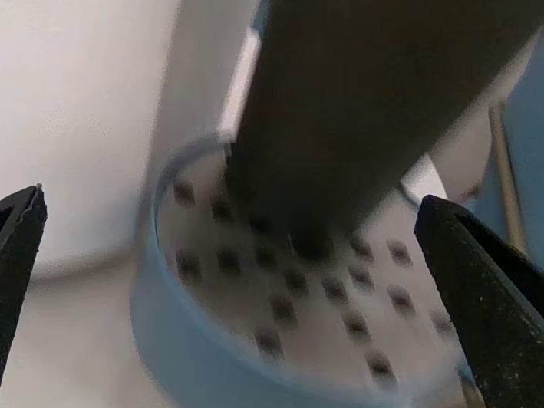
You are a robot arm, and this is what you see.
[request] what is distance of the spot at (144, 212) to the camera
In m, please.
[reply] That's 0.178m.
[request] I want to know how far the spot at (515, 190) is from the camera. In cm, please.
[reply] 76.9cm from the camera.
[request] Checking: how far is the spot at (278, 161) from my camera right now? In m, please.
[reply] It's roughly 0.158m from the lens.
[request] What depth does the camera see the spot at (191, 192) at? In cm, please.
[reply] It's about 18.1cm away.
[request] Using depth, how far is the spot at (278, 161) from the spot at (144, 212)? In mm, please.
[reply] It comes to 55mm.
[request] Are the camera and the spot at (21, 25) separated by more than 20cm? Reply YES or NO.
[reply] NO
